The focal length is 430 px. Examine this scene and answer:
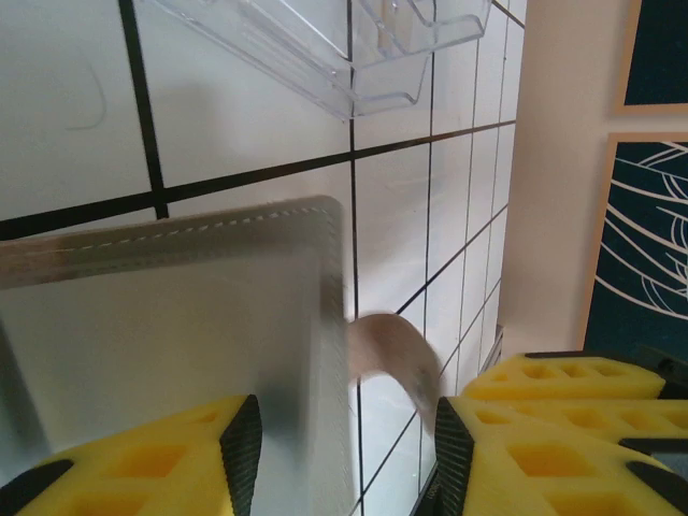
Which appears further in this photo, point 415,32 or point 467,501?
point 415,32

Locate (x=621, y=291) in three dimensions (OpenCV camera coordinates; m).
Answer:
(0.369, 0.041, 0.555)

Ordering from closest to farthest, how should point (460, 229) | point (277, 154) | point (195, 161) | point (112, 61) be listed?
point (112, 61), point (195, 161), point (277, 154), point (460, 229)

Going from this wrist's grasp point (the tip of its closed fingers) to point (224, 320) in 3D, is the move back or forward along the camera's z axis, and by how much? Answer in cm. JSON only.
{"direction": "forward", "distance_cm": 4.0}

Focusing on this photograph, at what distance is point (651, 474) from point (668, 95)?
57.0 cm

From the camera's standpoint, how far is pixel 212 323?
0.129 meters

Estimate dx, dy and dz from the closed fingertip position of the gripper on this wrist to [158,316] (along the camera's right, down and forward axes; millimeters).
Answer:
(-50, -19, 19)

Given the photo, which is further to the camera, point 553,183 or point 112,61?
point 553,183

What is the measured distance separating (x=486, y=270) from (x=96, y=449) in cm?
45.4

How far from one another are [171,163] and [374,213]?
0.400 ft

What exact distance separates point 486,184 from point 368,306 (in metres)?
0.254

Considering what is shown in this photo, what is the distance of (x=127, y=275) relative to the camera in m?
0.103

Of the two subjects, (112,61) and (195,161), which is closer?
(112,61)

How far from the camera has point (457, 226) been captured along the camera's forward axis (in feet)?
1.144

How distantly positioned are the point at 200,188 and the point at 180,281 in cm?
2.6

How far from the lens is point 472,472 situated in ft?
0.239

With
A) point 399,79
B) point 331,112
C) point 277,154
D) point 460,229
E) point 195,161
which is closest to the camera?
point 195,161

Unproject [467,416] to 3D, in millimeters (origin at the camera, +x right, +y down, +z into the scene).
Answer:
(23, 29, 79)

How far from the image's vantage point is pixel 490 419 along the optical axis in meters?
0.078

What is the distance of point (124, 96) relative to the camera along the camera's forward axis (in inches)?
3.79

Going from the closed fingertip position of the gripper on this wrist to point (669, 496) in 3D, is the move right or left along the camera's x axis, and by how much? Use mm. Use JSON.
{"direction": "right", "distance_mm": 41}

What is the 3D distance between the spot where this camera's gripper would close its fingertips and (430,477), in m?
0.346

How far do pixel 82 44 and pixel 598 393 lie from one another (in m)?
0.158

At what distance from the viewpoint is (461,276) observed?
15.26 inches

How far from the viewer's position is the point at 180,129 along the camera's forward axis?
0.362ft

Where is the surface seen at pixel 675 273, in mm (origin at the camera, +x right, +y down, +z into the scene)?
(414, 16, 522)

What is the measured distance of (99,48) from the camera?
9.0 centimetres
